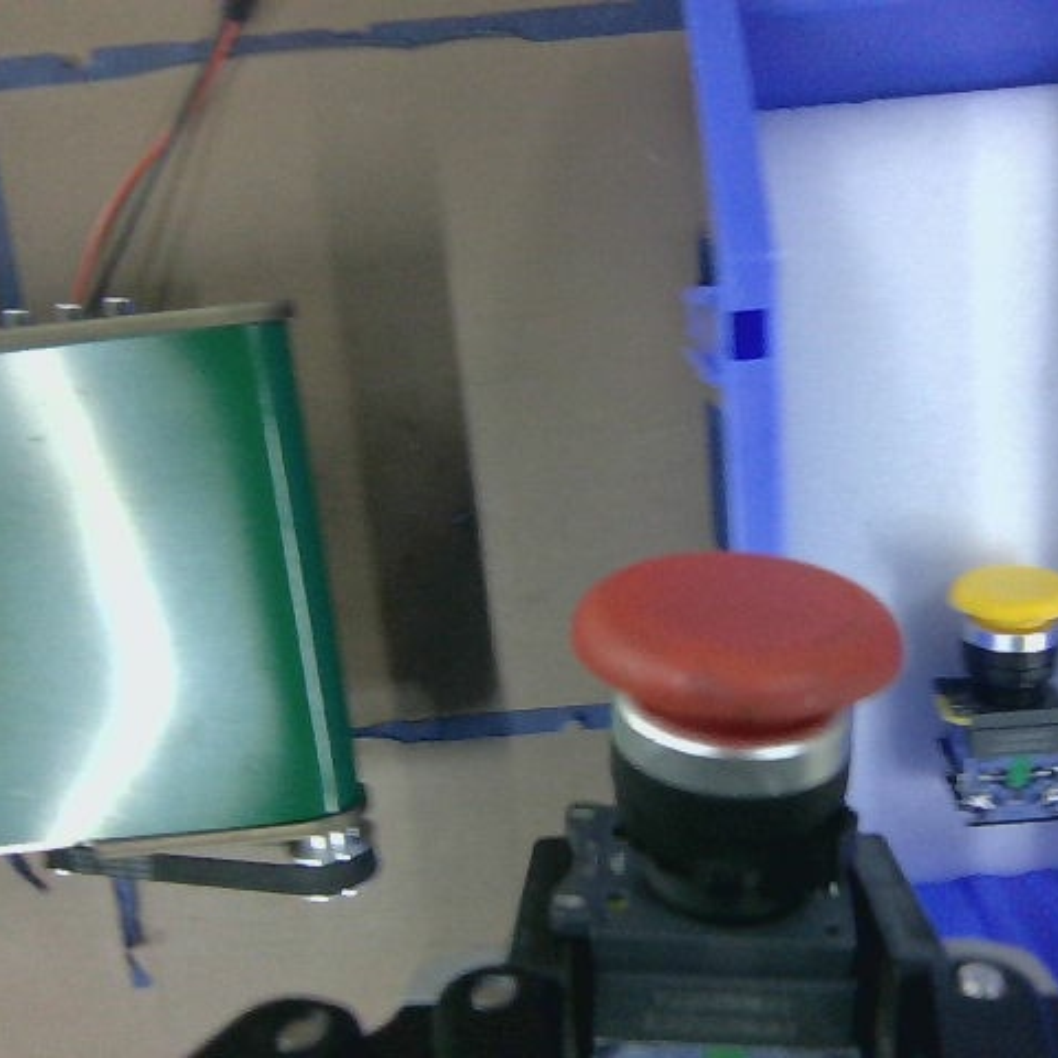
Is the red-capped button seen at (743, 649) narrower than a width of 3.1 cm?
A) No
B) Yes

A

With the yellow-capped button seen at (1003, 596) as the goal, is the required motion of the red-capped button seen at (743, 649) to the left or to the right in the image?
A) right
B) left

A

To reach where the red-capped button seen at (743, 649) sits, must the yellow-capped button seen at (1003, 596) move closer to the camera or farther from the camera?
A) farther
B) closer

B

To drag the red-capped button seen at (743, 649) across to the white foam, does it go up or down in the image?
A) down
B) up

B

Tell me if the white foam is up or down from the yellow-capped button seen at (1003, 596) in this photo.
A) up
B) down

A

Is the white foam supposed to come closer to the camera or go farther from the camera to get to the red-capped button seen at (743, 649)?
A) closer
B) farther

A

